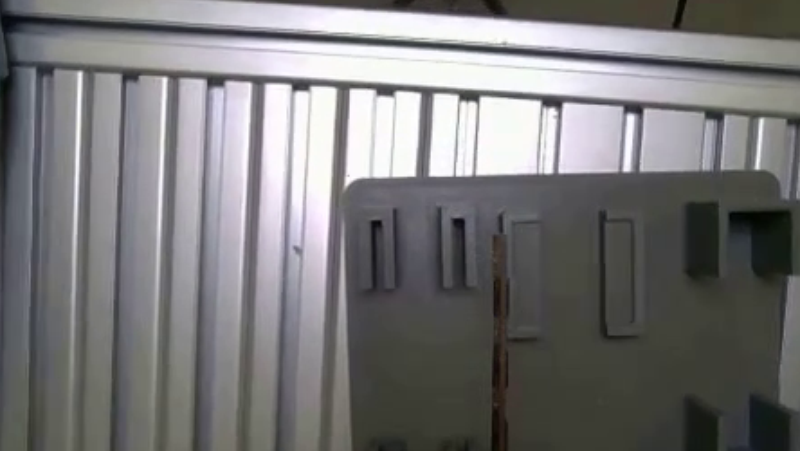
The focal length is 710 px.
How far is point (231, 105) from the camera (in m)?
0.33
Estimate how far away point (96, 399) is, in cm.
33.8
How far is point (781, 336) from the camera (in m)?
0.35
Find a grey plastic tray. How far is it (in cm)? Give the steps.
Pixel: (645, 285)
Endpoints: (352, 366), (777, 366)
Apparent span = 777 − 352 = 425 px
Physical span ≈ 20.4 cm
Distance = focal length × physical span ÷ apparent span = 710 × 20.4 ÷ 425 = 34.1 cm
